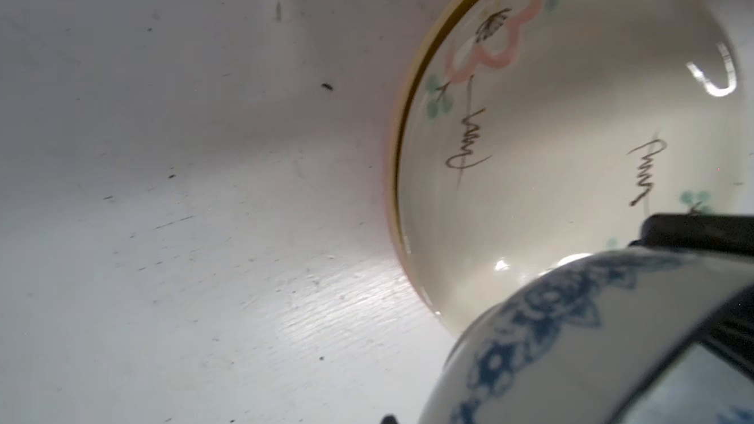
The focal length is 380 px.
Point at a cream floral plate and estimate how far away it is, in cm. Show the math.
Location: (569, 129)
Opposite edges: (390, 185), (724, 33)
Size in pixels = √((724 − 390)² + (185 − 33)²) = 367 px
True size ≈ 18.6 cm
Depth = focal length × true size ÷ size in pixels = 380 × 18.6 ÷ 367 = 19.3 cm
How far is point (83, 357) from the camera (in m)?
0.186
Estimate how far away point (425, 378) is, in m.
0.240
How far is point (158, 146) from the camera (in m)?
0.178
